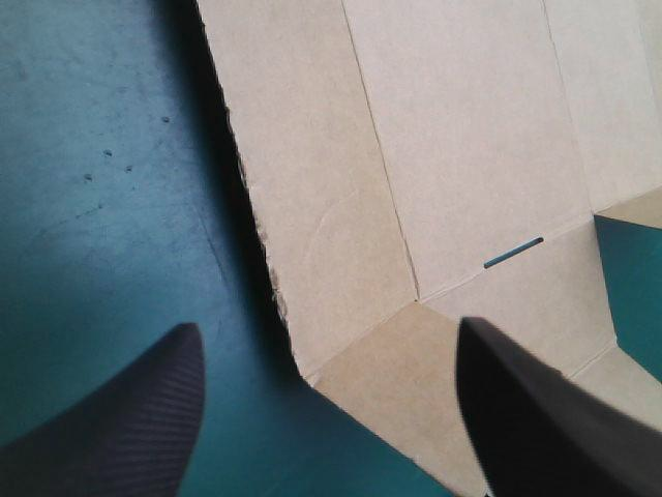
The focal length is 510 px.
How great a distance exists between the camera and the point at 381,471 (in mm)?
291

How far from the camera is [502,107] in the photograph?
0.350 m

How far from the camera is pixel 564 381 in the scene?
8.6cm

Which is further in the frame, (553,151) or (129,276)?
(553,151)

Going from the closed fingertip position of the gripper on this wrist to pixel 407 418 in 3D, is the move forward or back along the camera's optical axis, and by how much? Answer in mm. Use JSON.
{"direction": "forward", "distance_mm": 97}

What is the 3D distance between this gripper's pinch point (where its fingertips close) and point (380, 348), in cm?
14.7

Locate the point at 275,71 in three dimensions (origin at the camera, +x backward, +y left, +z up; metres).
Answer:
(-0.259, 0.026, 0.076)

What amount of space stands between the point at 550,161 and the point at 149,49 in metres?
0.279

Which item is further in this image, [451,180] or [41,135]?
[451,180]

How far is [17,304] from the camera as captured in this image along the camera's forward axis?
21.0cm

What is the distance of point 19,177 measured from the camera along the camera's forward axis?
0.213 m

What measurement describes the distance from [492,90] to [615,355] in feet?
0.733

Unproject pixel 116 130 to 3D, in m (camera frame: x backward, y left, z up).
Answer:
(-0.233, 0.095, 0.042)

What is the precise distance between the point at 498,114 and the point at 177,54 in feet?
0.698

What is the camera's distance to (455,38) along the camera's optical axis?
0.332m

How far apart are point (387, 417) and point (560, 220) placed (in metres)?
0.227

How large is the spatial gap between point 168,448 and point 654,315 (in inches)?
17.29

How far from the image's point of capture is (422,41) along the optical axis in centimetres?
31.9

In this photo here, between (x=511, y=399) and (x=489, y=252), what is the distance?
0.259 m

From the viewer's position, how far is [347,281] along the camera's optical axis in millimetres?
266

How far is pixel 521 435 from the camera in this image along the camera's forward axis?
0.086m

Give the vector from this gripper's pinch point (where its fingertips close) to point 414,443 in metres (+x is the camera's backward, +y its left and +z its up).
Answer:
(-0.085, -0.033, -0.056)

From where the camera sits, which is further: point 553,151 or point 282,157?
point 553,151

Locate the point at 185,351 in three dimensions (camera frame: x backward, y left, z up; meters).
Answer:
(-0.104, 0.029, -0.026)

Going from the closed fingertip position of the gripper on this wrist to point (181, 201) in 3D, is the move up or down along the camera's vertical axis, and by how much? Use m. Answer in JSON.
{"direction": "up", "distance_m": 0.042}
